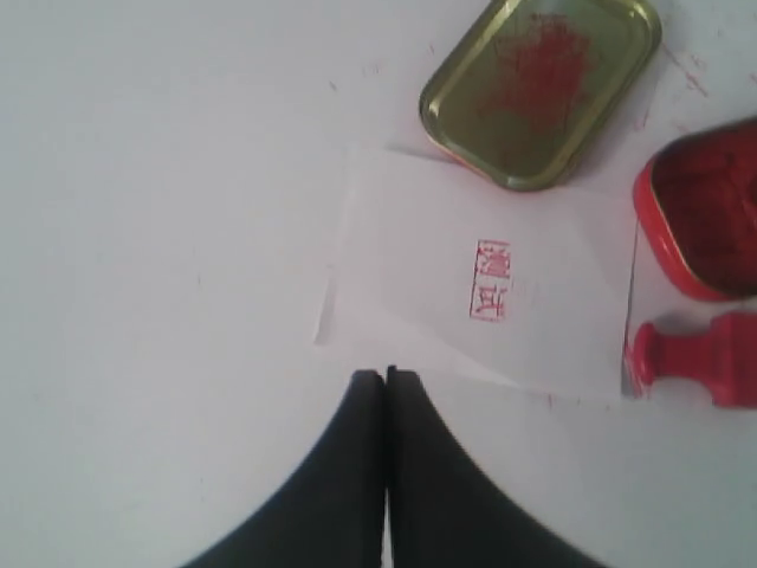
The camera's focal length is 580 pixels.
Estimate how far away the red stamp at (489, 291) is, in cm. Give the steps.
Actual span ≈ 4.0 cm
Opposite edges: (486, 321), (496, 241)
Span in pixels = √((496 - 486)² + (321 - 241)²) = 81 px
Distance = focal length · actual span / span in pixels = 580 · 4.0 / 81 = 28.6 cm
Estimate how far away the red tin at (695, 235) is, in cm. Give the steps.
Actual span ≈ 8.1 cm
Opposite edges: (695, 134), (695, 298)
Span in pixels = 298 - 134 = 164 px
Distance = focal length · actual span / span in pixels = 580 · 8.1 / 164 = 28.6 cm
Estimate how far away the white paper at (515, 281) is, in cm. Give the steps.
Actual span ≈ 14.0 cm
Opposite edges: (340, 248), (627, 302)
Span in pixels = √((627 - 340)² + (302 - 248)²) = 292 px
Distance = focal length · actual span / span in pixels = 580 · 14.0 / 292 = 27.8 cm
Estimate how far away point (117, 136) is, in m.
0.305
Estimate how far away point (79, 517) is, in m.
0.256
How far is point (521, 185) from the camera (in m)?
0.289
